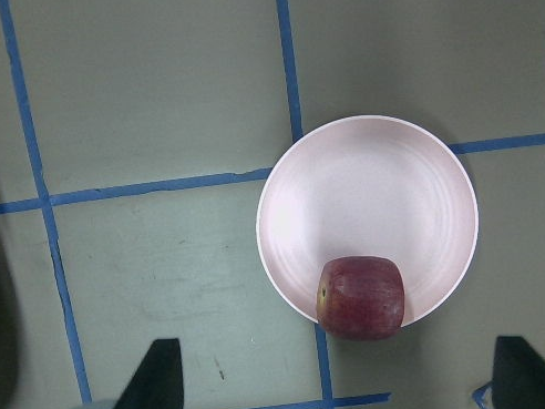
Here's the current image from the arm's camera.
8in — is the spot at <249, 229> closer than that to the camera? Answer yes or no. no
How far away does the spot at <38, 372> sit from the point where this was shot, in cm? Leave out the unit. 51.2
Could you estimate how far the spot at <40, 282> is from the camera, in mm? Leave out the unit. 497
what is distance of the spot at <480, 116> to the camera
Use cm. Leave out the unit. 46.1
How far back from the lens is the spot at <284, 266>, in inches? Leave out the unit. 18.7
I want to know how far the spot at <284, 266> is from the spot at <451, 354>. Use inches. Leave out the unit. 7.4
